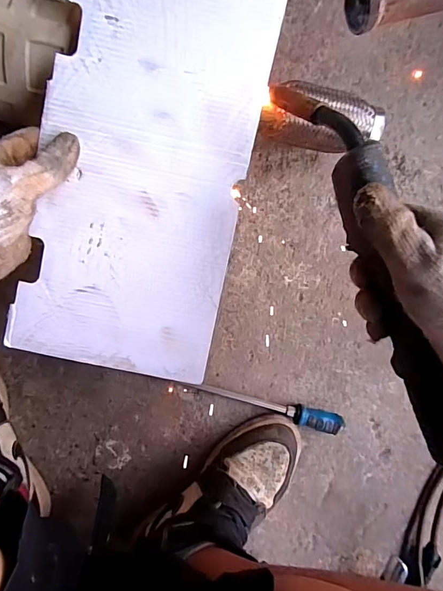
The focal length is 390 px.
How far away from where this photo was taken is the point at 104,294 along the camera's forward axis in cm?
33.1

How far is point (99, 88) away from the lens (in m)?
0.304

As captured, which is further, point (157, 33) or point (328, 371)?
point (328, 371)

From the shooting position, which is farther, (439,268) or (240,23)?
(240,23)

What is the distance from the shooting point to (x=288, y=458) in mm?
501

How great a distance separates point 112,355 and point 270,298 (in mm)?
233

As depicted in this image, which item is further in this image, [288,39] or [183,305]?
[288,39]

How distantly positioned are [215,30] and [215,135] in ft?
0.261

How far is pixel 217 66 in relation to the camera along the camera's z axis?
310 mm

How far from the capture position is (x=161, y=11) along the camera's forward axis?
0.964 feet

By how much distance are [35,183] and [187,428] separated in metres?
0.362

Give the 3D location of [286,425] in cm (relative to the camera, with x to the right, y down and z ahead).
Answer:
(7.7, 15.9, 50.1)

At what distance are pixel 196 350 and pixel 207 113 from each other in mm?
202

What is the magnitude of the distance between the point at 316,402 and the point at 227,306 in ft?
0.570

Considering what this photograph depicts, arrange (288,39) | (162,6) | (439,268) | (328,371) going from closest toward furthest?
(439,268)
(162,6)
(288,39)
(328,371)

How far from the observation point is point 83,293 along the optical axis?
0.329 meters

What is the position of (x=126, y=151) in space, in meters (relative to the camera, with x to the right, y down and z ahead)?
(-0.081, -0.121, 0.319)

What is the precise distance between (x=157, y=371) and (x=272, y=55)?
0.282 m

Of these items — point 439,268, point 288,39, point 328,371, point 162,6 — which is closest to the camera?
point 439,268

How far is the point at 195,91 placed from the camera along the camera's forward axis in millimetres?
313

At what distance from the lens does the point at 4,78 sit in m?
0.319

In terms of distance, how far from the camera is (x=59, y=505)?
0.511 m

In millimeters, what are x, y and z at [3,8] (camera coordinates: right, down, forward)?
(-181, -238, 297)
